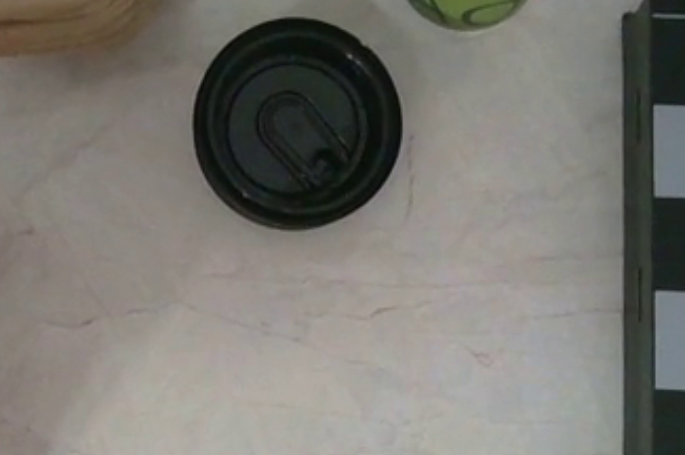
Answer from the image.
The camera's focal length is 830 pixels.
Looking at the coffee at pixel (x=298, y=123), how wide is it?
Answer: 9 cm
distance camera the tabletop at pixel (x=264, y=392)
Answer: 38 cm
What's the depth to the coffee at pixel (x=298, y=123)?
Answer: 38 cm
